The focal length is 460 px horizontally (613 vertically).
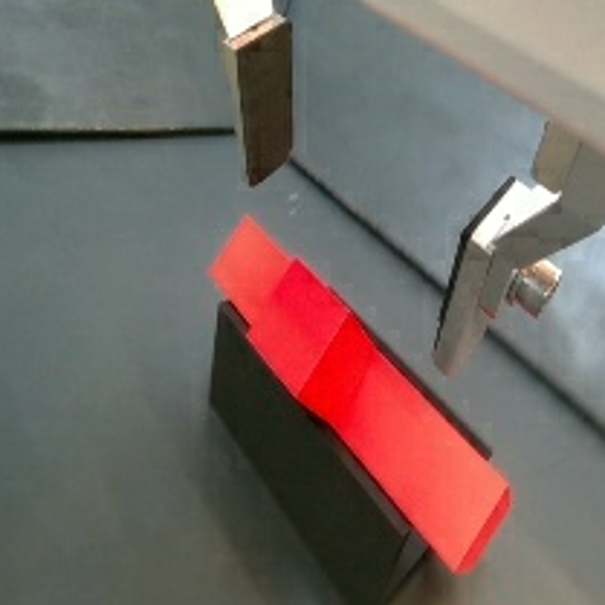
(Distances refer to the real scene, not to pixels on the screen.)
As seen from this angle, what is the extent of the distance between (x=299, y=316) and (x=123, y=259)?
0.642 feet

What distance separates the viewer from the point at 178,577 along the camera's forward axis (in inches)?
7.05

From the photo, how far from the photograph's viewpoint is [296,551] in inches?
7.83

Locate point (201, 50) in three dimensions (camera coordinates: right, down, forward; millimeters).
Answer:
(-110, -206, 508)

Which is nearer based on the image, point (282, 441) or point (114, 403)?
point (282, 441)

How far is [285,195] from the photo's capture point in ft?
1.501

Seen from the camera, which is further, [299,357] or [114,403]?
[114,403]

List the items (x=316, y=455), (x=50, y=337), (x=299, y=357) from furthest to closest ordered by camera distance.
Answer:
(x=50, y=337), (x=316, y=455), (x=299, y=357)

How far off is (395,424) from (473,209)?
28.0 cm

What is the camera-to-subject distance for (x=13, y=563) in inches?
6.63

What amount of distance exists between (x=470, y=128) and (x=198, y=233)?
26.6 cm

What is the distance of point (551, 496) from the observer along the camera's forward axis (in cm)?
26.2

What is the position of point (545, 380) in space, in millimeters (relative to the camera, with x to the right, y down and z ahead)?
(190, 46, 342)

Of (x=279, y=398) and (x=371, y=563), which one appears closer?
(x=371, y=563)

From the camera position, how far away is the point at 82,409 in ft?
0.734

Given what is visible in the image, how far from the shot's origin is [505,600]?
0.206 metres

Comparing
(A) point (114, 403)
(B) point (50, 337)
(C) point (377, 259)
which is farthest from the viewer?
(C) point (377, 259)

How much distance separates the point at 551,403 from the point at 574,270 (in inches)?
3.42

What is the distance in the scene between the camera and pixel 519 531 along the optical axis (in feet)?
0.779

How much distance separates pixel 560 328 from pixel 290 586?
270mm

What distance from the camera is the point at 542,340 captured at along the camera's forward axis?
0.347 metres

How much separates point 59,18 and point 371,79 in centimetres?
30.3

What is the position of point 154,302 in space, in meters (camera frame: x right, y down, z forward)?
(-0.094, 0.000, 0.294)
